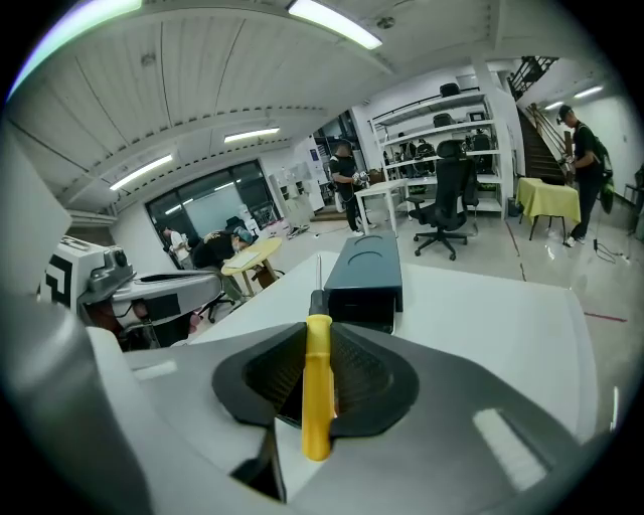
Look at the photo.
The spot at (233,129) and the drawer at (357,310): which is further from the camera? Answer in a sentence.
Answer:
Comparing how far the spot at (233,129) and the drawer at (357,310) are from the camera, the farther is the spot at (233,129).
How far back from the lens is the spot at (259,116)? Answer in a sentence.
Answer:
The spot at (259,116) has a depth from the camera of 88.2 inches.
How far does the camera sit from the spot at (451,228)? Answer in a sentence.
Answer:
The estimated depth of the spot at (451,228) from the camera is 48.2 inches.
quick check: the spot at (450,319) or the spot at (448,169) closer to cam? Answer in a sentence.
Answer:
Between the spot at (450,319) and the spot at (448,169), the one closer to the camera is the spot at (450,319).
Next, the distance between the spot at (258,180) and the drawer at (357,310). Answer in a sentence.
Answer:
distance from the spot at (258,180) to the drawer at (357,310) is roughly 213.1 inches
